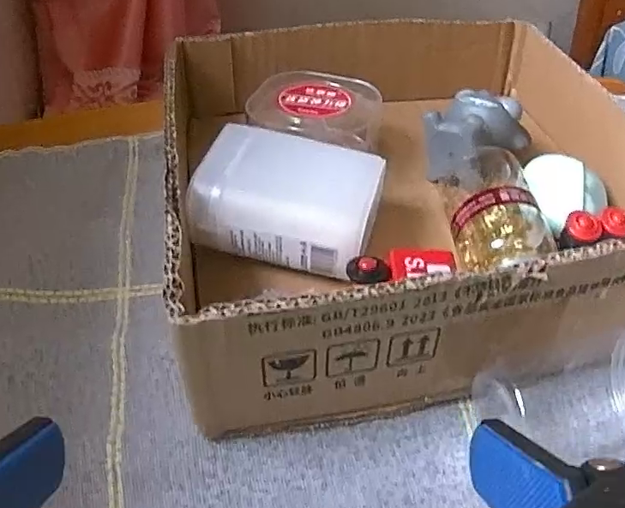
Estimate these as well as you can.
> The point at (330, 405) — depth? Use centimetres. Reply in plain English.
The camera sees the point at (330, 405) at a depth of 25.3 centimetres.
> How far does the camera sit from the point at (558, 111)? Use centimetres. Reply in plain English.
The distance between the lens and the point at (558, 111) is 39.2 centimetres.
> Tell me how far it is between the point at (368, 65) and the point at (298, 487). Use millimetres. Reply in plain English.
Measured point to point, the point at (368, 65) and the point at (298, 487) are 287 millimetres apart.
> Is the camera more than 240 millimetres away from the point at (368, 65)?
yes
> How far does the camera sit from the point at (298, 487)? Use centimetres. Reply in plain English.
Measured from the camera, the point at (298, 487) is 24.2 centimetres away.
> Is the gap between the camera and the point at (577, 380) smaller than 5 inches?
no
